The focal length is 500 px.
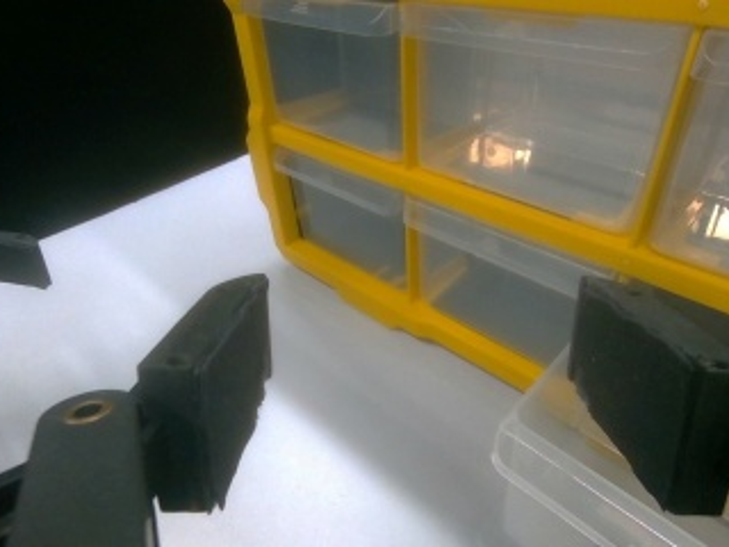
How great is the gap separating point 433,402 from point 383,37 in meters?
0.203

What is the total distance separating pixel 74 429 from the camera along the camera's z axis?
6.1 cm

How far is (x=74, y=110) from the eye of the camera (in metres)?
0.471

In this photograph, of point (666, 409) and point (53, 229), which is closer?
point (666, 409)

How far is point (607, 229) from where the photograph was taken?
0.689ft

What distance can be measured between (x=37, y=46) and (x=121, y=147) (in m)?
0.109

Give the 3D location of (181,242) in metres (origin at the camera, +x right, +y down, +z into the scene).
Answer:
(-0.166, -0.028, 0.453)

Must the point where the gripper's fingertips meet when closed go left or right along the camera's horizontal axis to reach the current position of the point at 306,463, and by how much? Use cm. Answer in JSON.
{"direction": "left", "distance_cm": 4.2}

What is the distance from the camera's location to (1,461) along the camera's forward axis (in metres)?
0.284

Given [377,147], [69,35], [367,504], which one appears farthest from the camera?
[69,35]

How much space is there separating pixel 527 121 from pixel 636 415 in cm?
16.8

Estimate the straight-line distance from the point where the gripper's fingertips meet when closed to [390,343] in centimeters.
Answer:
22.5

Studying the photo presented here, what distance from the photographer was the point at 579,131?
203 mm

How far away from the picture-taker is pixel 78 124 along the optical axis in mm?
477

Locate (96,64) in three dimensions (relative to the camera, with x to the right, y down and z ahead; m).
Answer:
(-0.251, -0.196, 0.468)

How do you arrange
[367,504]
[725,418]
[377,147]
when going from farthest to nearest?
[377,147] → [367,504] → [725,418]

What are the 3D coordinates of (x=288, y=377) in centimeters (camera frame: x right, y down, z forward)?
(-4.8, 6.6, 31.7)

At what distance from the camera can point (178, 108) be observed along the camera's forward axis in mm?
532

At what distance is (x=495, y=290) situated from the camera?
279 mm

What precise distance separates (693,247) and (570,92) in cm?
7.8

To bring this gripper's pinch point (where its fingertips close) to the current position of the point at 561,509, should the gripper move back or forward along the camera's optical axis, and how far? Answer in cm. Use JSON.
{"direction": "forward", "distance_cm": 3.0}

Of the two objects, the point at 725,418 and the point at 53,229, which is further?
the point at 53,229

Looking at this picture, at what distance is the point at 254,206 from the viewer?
1.626 feet

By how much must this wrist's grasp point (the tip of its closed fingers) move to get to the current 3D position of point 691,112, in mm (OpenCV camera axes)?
(102, -62, 56)

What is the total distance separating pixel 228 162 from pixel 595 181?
0.462 m

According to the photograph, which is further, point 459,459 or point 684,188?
point 459,459

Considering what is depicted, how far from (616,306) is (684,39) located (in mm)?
123
